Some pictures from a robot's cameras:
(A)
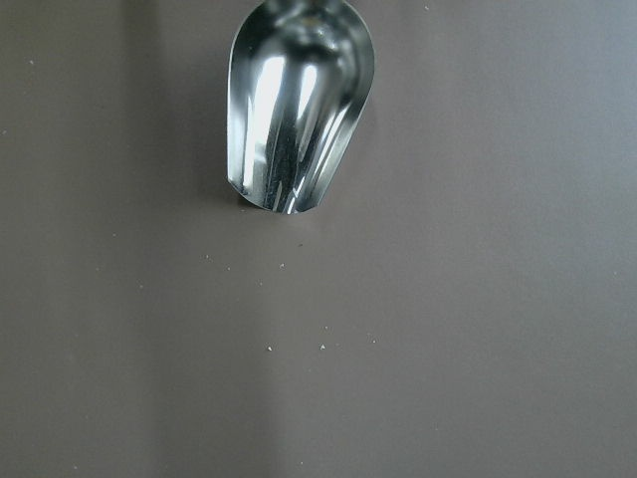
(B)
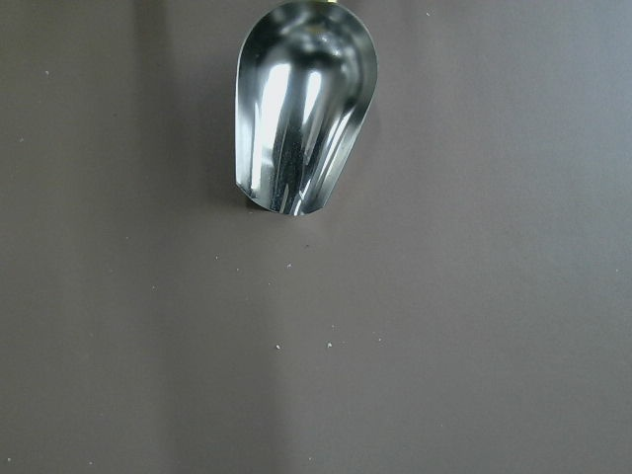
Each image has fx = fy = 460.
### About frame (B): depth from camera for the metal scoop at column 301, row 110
about 322mm

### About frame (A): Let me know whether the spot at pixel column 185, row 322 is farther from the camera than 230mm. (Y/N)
Y

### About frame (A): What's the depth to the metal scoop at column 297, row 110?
about 315mm

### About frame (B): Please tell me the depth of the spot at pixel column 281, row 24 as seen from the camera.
about 311mm

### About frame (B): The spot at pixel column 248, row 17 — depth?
about 352mm

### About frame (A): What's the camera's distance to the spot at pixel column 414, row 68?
about 339mm

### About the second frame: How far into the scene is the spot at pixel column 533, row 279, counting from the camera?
about 339mm

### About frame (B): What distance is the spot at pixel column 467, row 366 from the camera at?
about 340mm

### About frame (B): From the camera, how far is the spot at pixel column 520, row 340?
about 339mm

